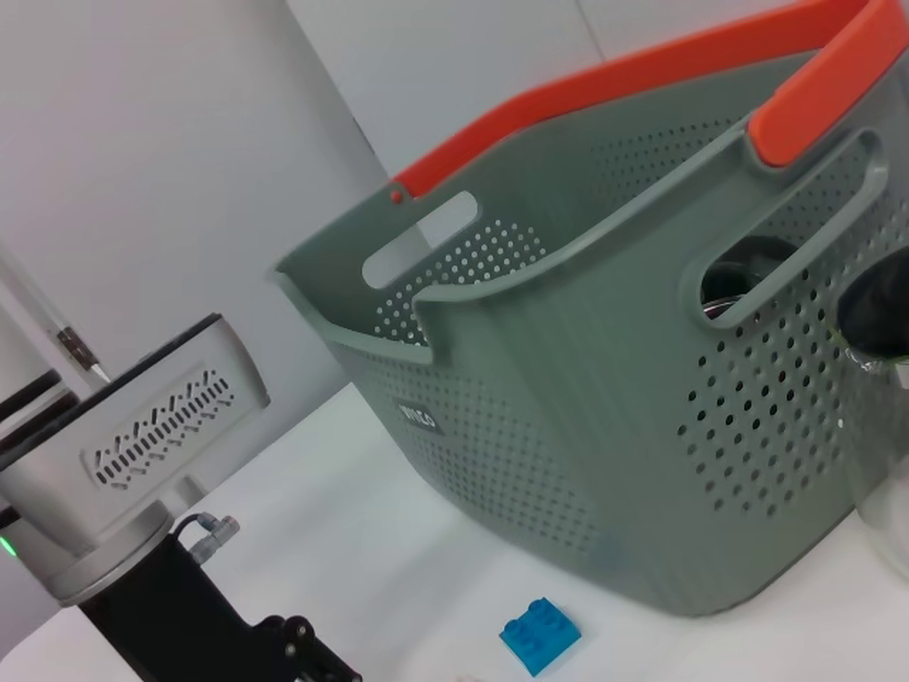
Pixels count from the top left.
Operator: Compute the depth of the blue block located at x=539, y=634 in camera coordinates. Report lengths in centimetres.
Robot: Maybe 42.7 centimetres.
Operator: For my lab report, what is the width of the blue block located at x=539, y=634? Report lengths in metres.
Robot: Roughly 0.031 metres.
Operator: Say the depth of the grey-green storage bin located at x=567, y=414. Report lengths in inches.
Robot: Roughly 13.7 inches.
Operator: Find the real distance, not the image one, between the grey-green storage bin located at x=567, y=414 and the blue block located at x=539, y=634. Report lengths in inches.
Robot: About 5.5 inches apart.
